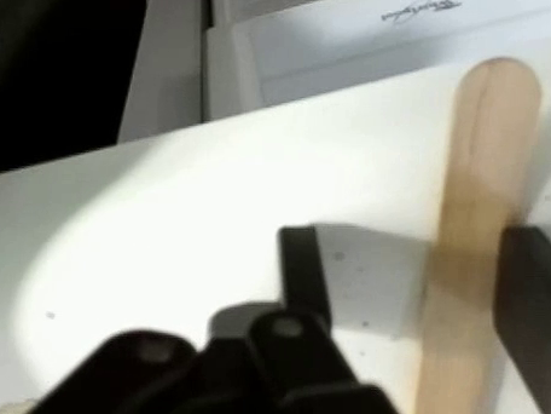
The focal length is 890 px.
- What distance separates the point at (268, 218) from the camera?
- around 17.4 centimetres
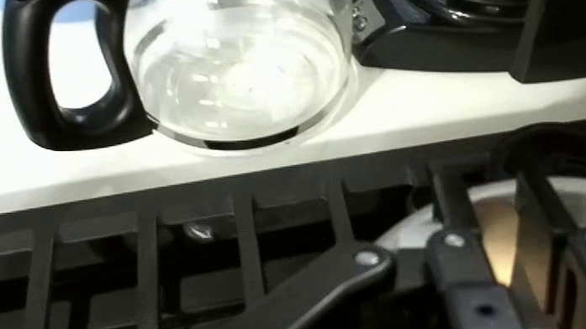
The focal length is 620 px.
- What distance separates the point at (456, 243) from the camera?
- around 12.4 centimetres
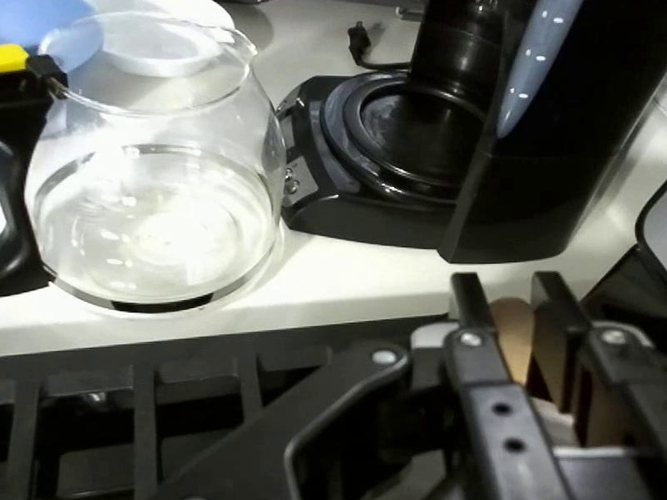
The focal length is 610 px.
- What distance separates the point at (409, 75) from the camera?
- around 51.8 centimetres
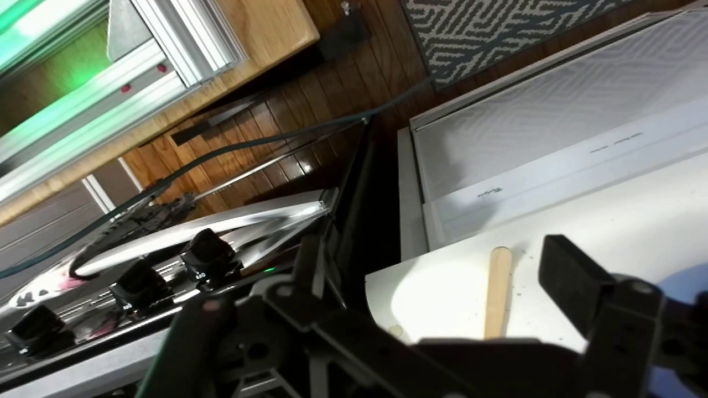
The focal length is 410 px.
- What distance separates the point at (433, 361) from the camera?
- around 8.0 centimetres
